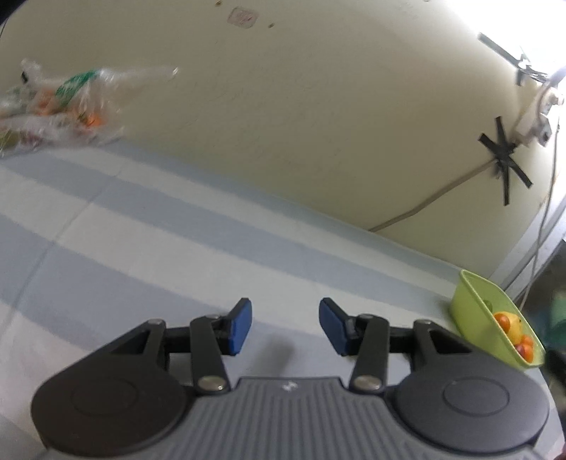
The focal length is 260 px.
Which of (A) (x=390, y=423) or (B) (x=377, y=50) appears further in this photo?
(B) (x=377, y=50)

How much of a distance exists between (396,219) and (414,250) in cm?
8.6

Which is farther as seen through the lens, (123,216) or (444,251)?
(444,251)

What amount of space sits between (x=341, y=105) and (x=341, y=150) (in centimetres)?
6.6

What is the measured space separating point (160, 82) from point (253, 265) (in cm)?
28.4

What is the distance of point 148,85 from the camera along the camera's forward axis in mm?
276

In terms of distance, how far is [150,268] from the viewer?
0.167 m

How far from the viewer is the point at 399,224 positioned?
444mm

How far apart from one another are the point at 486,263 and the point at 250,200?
1.962ft

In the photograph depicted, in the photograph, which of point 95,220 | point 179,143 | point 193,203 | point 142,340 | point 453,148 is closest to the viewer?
point 142,340

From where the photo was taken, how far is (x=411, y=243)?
472mm

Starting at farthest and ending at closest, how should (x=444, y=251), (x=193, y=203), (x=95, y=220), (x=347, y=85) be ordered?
(x=444, y=251), (x=347, y=85), (x=193, y=203), (x=95, y=220)

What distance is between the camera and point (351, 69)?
11.49 inches

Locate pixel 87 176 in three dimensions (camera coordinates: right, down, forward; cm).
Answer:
(-21.2, -7.0, 20.9)

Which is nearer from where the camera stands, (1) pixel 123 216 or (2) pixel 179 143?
(1) pixel 123 216

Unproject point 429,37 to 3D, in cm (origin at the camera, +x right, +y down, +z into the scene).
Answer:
(20.5, -30.2, 25.5)

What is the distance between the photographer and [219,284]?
0.187 meters

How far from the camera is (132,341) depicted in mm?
77

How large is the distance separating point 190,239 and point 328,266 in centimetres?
14.1

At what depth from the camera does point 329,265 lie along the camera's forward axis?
278 millimetres

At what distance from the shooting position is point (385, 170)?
383 mm

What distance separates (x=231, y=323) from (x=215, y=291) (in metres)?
0.076

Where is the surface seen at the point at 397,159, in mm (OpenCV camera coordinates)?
(167, -131, 373)
